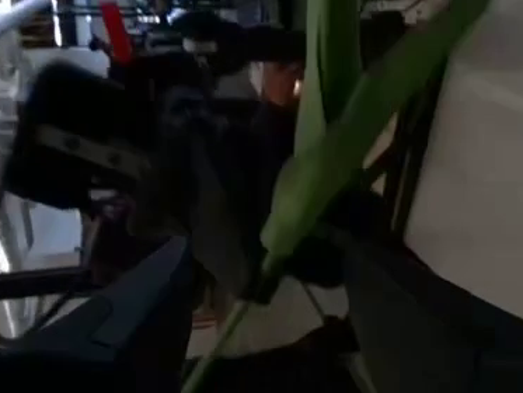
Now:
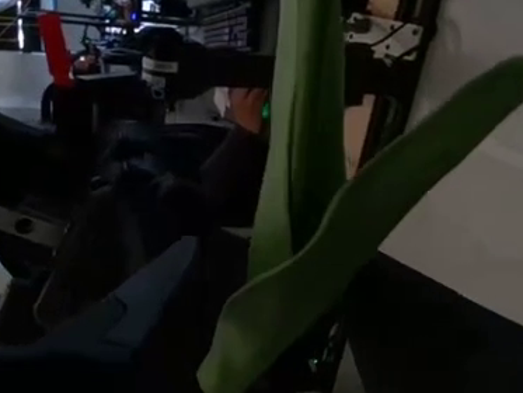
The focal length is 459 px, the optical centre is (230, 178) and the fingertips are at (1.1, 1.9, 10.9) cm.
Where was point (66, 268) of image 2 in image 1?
[150, 191]
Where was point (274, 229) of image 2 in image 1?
[313, 131]
